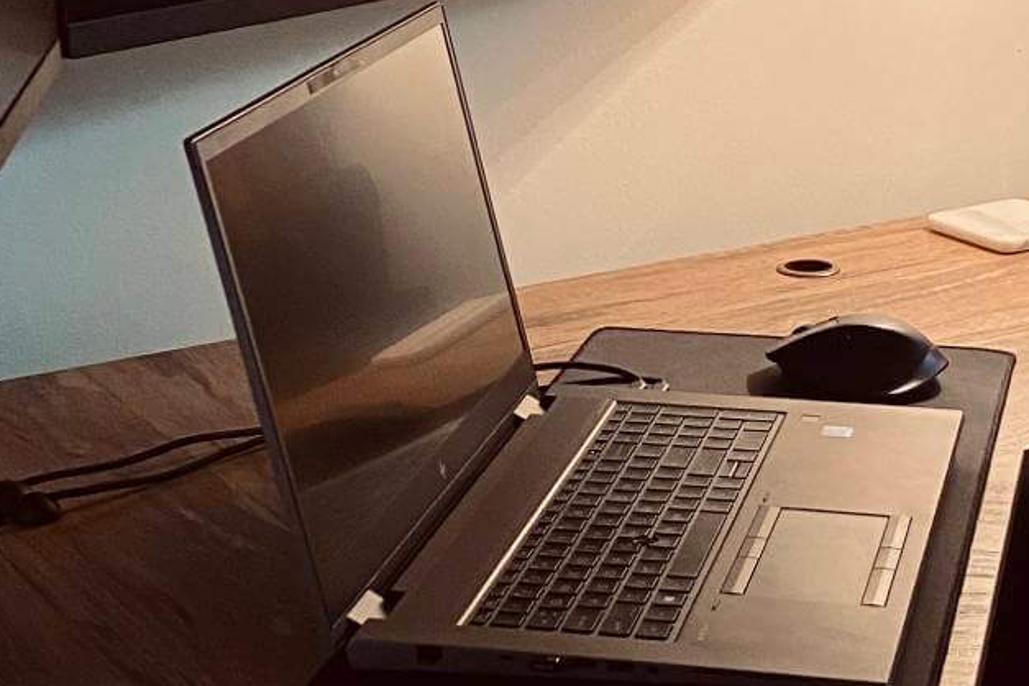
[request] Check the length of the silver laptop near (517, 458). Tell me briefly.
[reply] At its longest, the silver laptop near (517, 458) measures roughly 0.43 meters.
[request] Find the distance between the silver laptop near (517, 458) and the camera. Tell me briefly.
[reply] The range from the camera to the silver laptop near (517, 458) is 1.80 meters.
